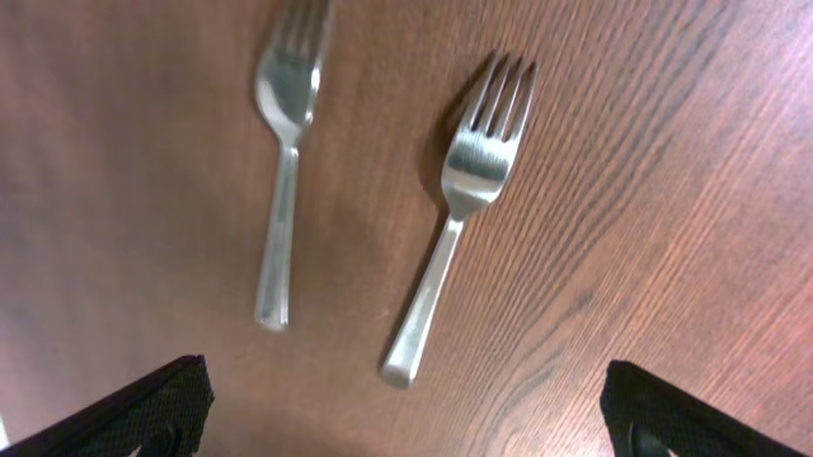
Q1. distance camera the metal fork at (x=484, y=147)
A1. about 17.4 cm

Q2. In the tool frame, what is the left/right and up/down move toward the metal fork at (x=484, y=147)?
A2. right 3.4 cm / up 2.9 cm

